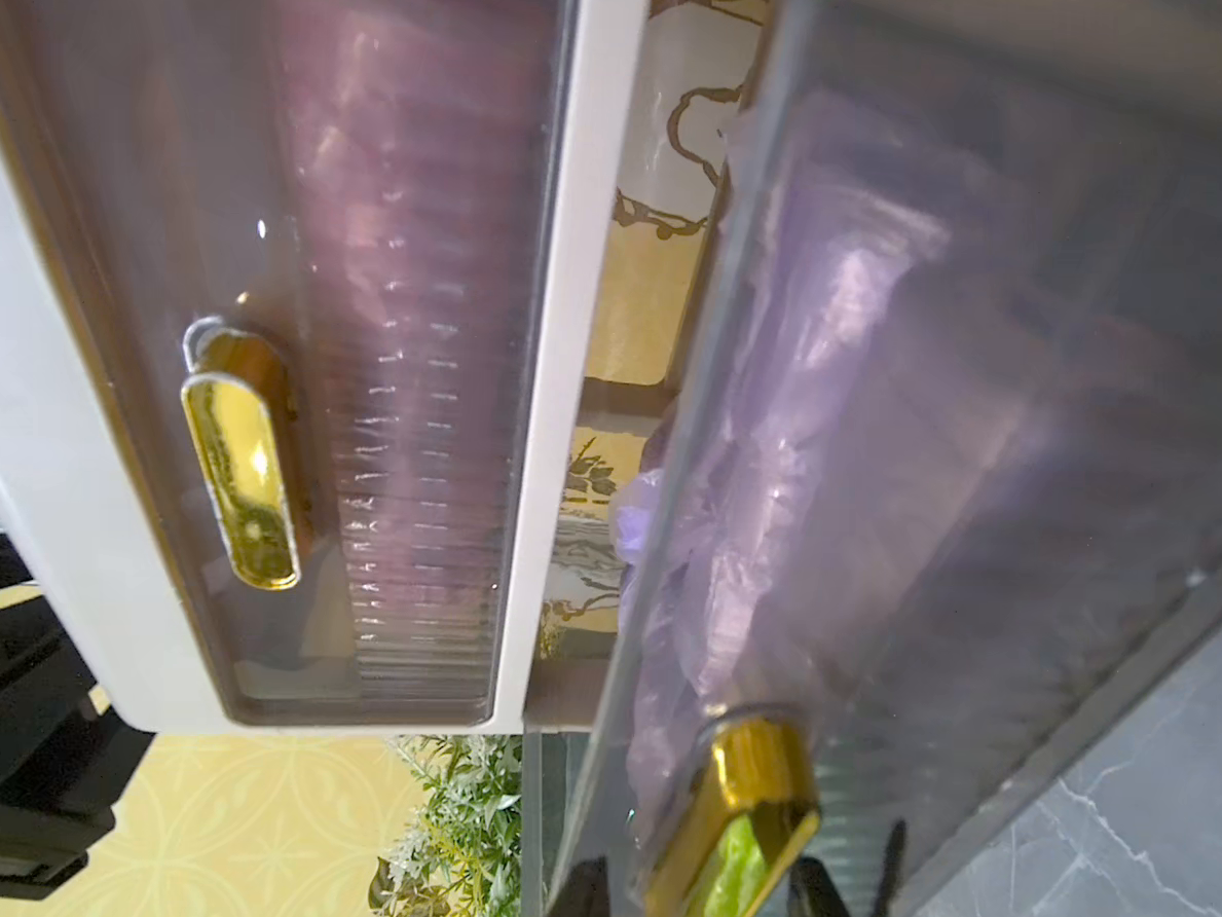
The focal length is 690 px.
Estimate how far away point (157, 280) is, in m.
0.10
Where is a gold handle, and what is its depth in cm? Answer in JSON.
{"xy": [236, 386], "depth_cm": 10.6}
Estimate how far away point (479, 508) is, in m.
0.14
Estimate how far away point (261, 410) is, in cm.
10.9
